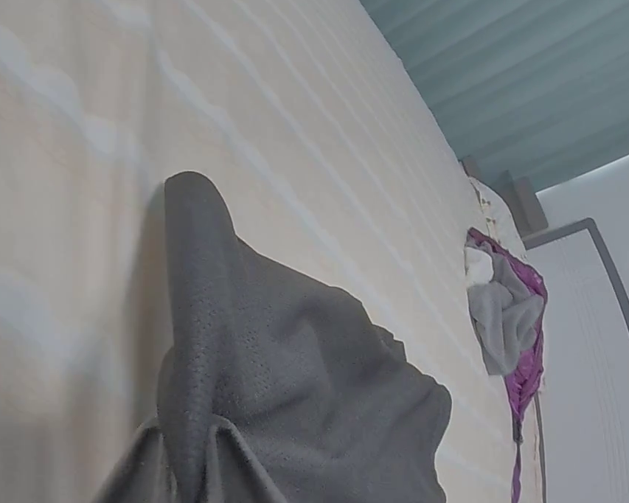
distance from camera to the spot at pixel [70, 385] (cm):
9.5
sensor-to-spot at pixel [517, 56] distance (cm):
147.6
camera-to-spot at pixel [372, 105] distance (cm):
54.9
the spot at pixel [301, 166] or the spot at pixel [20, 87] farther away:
spot at pixel [301, 166]
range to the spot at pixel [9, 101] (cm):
9.5
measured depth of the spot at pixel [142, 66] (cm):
15.9
